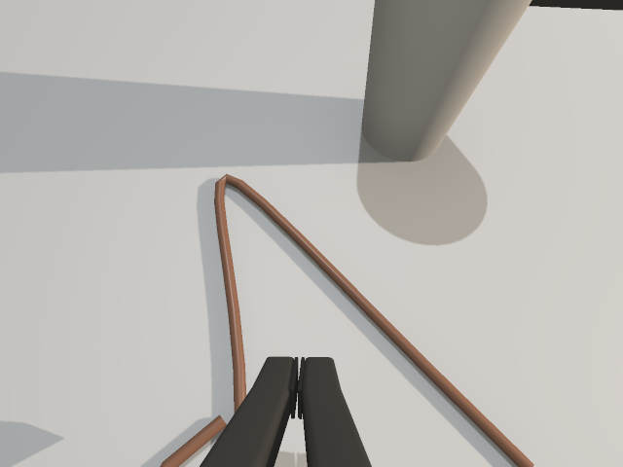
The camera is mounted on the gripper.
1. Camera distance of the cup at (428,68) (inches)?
7.9 inches.
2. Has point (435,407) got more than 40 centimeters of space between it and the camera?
No.
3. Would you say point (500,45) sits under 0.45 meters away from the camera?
Yes.
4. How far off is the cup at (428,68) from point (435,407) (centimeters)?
14.7 centimeters.
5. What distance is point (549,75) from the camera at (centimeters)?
31.4 centimeters.
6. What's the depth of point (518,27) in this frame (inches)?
13.4 inches.
